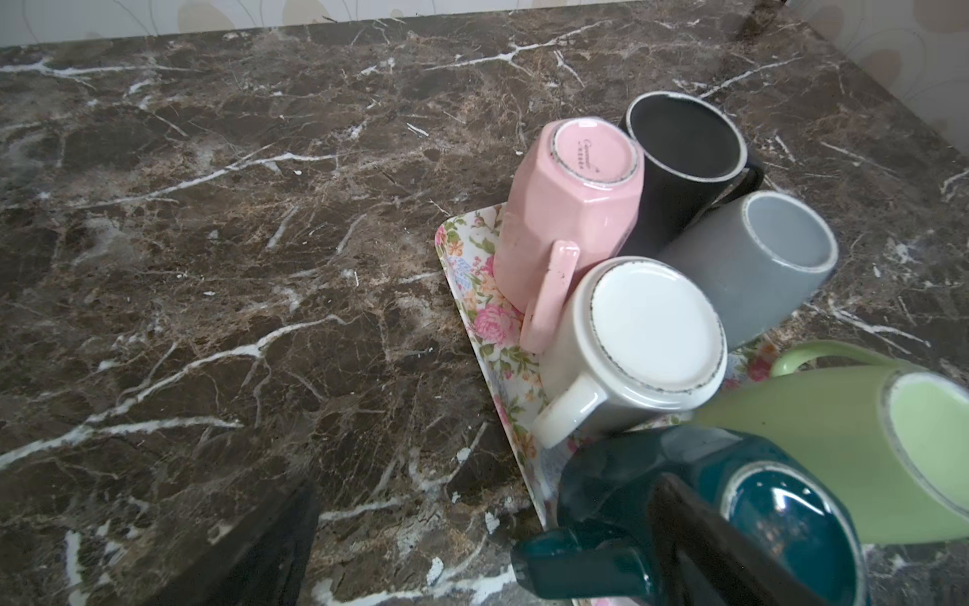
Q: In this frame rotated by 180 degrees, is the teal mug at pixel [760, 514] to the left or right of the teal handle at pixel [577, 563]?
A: left
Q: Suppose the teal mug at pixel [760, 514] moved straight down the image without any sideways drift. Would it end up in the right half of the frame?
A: yes
